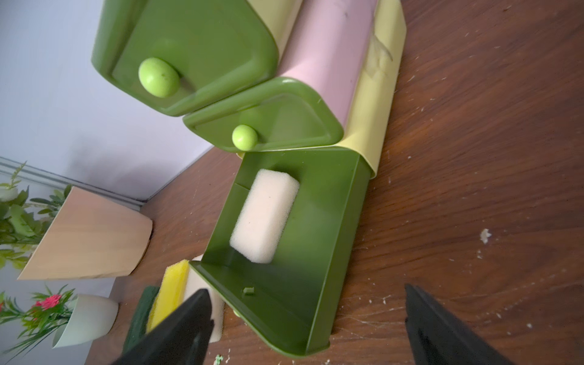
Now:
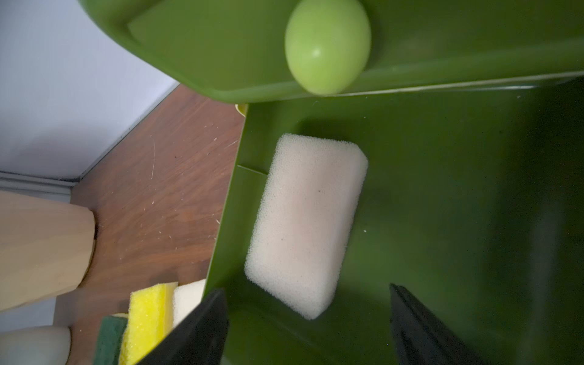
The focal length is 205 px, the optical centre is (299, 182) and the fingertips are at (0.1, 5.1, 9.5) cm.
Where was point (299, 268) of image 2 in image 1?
[254, 237]
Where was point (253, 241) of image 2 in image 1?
[236, 225]
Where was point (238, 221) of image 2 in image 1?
[230, 214]
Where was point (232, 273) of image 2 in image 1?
[223, 244]
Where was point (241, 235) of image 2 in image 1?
[231, 223]
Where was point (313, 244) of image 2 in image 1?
[262, 224]
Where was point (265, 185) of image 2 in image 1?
[247, 195]
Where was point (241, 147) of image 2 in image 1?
[238, 174]
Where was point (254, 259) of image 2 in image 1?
[234, 234]
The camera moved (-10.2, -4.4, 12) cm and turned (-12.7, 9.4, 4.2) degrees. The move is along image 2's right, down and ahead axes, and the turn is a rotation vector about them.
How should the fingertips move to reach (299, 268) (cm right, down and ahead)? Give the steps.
Match in image 1: (254, 237)
Lens distortion: small
Without the rotation = (254, 237) rotated by (12.7, -9.4, -4.2) degrees = (222, 196)
Shift in x = 222 - 299 = -77 px
Pixels from centre = 222 - 299 = -77 px
Depth = (focal length * move right - pixels from centre * move ahead) / shift = (205 * (-10.2) - (-77) * 12) / (-77) = (-2091 - (-924)) / (-77) = -1167 / (-77) = 15.2 cm
Right of the camera: about 0.0 cm
Down from the camera: about 6.0 cm
From the fingertips = (right, down, depth) - fingertips = (0.0, 6.0, 15.2) - (0.1, 5.1, 9.5) = (-0.1, 0.9, 5.7) cm
Between the fingers? no
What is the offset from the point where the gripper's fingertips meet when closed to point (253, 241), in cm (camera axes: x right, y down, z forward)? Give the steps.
Match in image 1: (236, 225)
Lens distortion: small
Without the rotation = (236, 225) rotated by (12.7, -9.4, -4.2) degrees = (201, 186)
Shift in y = 186 - 241 = -55 px
Pixels from centre = 186 - 182 = 4 px
Depth = (focal length * move down - pixels from centre * move ahead) / shift = (205 * (-4.4) - 4 * 12) / (-55) = (-902 - 48) / (-55) = -950 / (-55) = 17.3 cm
Right of the camera: about -3.8 cm
Down from the camera: about 4.7 cm
From the fingertips = (right, down, depth) - fingertips = (-3.8, 4.7, 17.3) - (0.1, 5.1, 9.5) = (-3.9, -0.4, 7.8) cm
Between the fingers? no
